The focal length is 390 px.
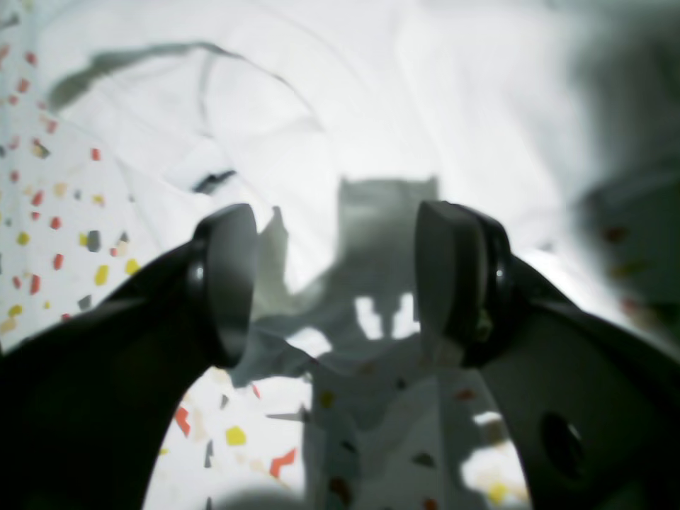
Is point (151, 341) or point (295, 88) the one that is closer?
point (151, 341)

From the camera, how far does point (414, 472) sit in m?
0.17

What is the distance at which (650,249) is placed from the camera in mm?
139

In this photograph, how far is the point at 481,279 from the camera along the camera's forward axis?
0.245 feet

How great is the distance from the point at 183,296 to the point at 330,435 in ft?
0.45

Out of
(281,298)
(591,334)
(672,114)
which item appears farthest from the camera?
(281,298)

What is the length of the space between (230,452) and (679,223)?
22.6 cm

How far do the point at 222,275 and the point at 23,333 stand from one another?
254 millimetres

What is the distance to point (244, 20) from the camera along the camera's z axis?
206 mm

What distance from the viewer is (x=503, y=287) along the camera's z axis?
7.4 centimetres

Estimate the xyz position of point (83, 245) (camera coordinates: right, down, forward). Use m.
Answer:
(-0.161, -0.006, 0.244)

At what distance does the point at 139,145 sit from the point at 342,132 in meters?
0.13

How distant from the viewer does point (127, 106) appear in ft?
0.77

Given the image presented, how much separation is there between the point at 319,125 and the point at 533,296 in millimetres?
145

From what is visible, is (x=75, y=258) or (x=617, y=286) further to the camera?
(x=75, y=258)

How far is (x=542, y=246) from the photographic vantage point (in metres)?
0.15

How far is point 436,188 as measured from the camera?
0.17 metres

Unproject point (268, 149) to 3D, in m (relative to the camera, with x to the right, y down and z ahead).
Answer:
(-0.037, -0.055, 0.199)

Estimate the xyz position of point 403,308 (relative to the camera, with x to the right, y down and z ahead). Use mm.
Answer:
(29, 24, 172)

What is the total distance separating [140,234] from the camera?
8.97 inches

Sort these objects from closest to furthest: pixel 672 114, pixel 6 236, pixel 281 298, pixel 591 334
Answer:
pixel 591 334, pixel 672 114, pixel 281 298, pixel 6 236

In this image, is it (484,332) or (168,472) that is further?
(168,472)

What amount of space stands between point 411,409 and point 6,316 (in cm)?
27.7
